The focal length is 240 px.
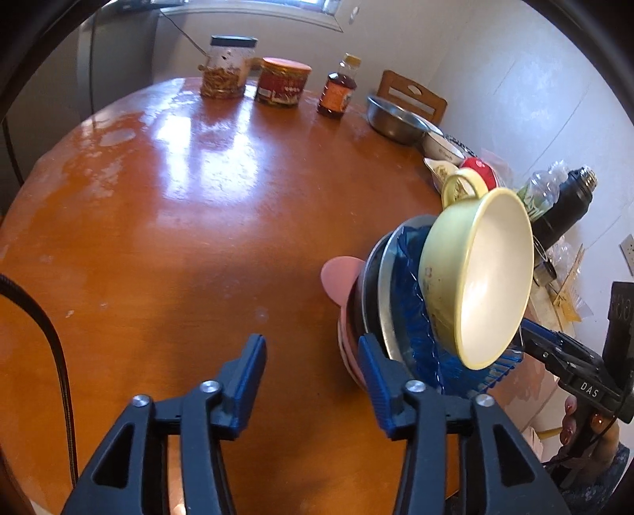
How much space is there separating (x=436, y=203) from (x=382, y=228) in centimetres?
17.3

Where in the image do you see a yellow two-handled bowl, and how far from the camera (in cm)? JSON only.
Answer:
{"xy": [491, 277], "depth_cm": 14.8}

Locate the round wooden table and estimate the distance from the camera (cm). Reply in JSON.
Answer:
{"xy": [178, 238], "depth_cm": 18.4}

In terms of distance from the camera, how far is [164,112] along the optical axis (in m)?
0.289

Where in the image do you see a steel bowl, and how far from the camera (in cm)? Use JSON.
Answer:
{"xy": [392, 115], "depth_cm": 40.8}

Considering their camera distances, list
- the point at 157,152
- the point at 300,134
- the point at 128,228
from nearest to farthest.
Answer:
the point at 128,228 → the point at 157,152 → the point at 300,134

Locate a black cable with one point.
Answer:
[48, 337]

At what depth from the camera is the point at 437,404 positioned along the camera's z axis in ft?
0.209

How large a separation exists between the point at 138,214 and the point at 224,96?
0.348 metres

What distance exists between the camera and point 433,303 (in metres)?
0.114

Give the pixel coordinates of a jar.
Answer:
(226,67)

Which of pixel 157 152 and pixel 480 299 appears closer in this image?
pixel 480 299

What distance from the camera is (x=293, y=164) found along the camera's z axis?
290mm

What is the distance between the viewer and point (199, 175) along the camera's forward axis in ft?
0.753

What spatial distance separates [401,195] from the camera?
1.101ft

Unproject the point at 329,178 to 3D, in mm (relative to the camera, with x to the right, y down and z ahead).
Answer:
(19, -126, 297)

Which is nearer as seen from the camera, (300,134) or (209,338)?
(209,338)

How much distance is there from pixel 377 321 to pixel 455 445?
0.554ft

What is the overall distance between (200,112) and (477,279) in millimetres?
453

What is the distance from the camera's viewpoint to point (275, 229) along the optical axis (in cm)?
22.2

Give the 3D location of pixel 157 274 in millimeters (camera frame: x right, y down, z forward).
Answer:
(-123, -2, 161)

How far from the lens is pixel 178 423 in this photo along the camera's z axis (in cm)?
6.0

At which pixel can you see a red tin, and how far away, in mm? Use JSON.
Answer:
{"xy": [281, 81], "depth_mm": 348}
